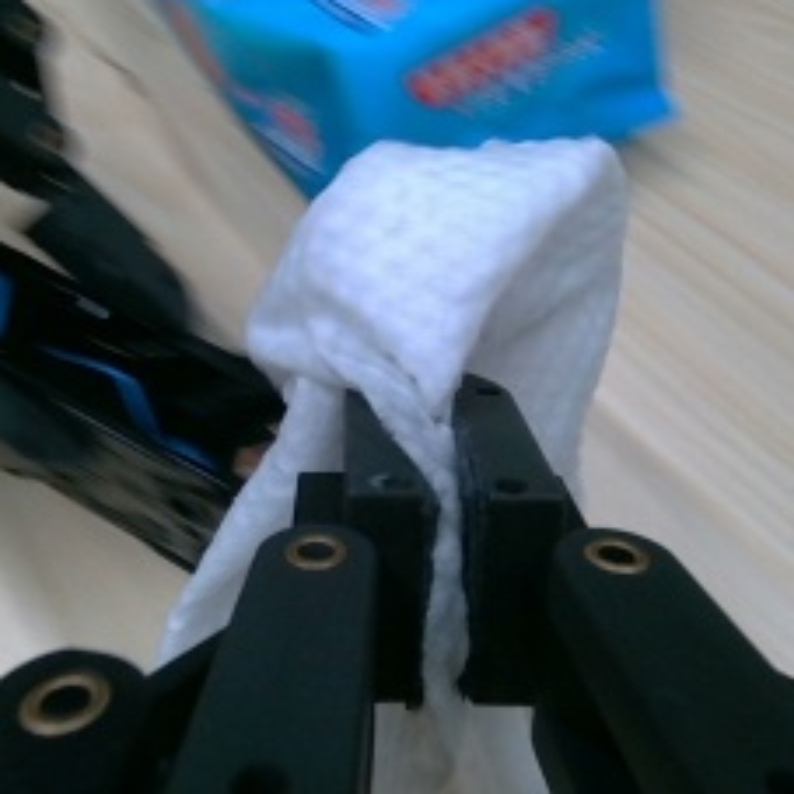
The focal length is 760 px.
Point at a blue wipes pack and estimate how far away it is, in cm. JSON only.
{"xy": [358, 50], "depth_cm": 20.1}
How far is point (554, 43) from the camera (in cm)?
22.2
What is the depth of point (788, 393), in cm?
20.3
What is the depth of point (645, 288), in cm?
22.8
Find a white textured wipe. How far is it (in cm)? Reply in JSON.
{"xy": [445, 274], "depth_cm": 9.5}
